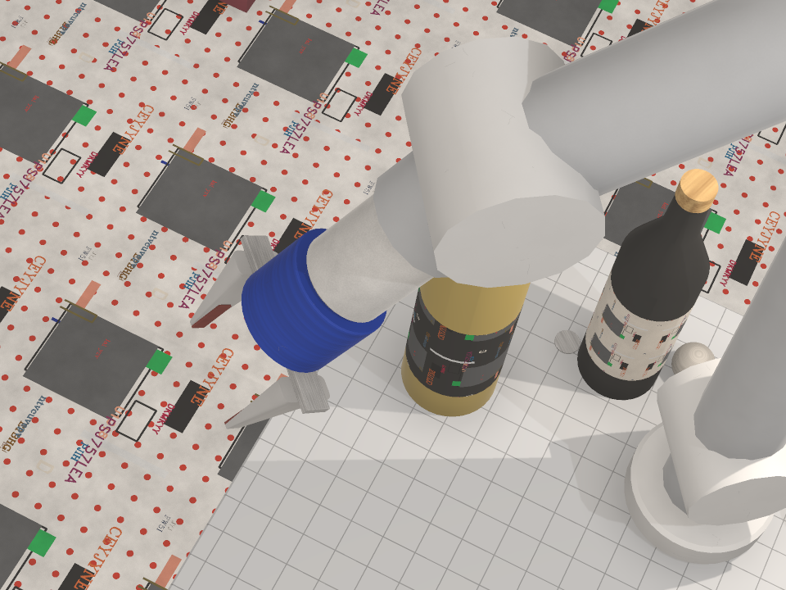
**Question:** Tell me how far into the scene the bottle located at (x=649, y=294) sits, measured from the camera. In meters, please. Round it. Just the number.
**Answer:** 1.4

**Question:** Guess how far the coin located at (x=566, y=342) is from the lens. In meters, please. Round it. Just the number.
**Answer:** 1.6

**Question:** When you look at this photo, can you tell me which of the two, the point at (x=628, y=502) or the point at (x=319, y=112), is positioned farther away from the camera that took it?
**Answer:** point at (x=319, y=112)

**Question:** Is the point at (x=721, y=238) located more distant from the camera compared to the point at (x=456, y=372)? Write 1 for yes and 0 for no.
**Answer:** 1

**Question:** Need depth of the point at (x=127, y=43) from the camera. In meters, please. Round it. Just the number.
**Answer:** 2.8

